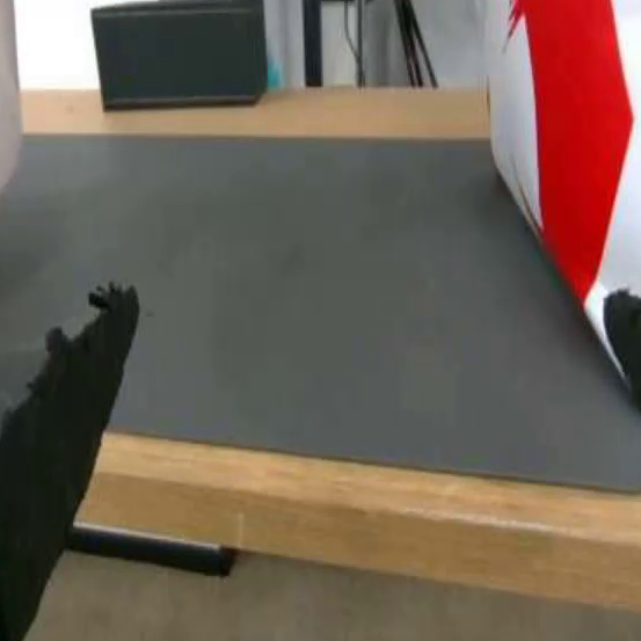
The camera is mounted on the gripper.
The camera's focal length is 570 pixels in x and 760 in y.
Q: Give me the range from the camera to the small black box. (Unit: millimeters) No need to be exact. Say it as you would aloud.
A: Seven hundred two millimetres.
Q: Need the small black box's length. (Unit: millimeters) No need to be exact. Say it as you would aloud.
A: Two hundred twelve millimetres.
